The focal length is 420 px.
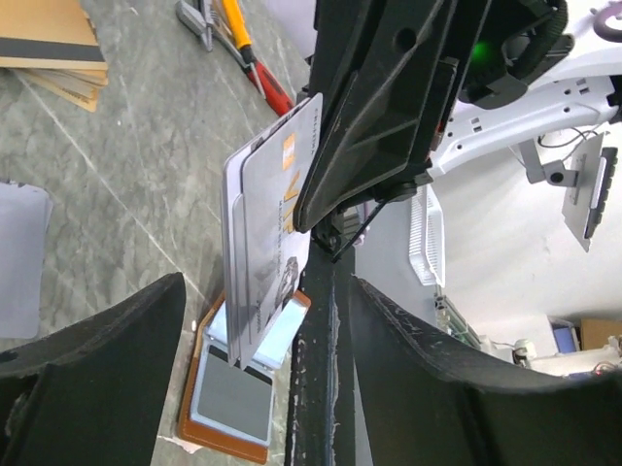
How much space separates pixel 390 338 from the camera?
0.309ft

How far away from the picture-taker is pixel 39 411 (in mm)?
59

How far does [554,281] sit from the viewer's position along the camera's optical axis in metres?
1.932

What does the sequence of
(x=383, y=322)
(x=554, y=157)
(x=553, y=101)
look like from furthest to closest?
(x=554, y=157)
(x=553, y=101)
(x=383, y=322)

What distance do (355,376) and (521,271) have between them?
5.162ft

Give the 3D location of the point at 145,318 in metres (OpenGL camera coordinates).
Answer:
(-0.043, -0.022, -0.105)

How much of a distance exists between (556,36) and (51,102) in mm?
343

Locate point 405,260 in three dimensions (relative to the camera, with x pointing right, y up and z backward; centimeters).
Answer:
(18.7, -5.5, -85.2)

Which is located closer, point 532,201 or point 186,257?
point 186,257

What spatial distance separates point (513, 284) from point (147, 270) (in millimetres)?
1978

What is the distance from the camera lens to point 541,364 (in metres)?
1.079

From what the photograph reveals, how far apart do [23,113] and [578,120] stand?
509 millimetres

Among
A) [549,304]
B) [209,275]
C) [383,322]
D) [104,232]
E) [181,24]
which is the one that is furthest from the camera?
[549,304]

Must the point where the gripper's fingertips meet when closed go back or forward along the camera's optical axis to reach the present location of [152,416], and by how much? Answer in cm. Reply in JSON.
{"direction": "back", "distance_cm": 3.6}

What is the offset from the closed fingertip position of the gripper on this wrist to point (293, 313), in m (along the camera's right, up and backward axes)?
(-0.001, -0.056, -0.243)

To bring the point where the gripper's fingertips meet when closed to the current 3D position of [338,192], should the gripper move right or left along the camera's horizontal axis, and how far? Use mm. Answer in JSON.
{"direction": "right", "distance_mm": 28}

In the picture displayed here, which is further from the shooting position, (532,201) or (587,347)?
(587,347)

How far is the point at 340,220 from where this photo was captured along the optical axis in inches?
22.95

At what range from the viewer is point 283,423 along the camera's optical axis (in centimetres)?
39.1

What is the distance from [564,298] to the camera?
6.925 feet

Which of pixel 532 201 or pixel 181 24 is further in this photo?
pixel 532 201

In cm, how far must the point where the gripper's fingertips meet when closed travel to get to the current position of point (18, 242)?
16.1

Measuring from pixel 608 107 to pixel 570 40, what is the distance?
0.187m

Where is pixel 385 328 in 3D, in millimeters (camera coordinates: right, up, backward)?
(17, -22, -100)

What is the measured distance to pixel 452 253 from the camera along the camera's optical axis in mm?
1705

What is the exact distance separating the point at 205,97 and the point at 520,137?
1.141 feet

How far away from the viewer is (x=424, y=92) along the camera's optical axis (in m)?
0.188
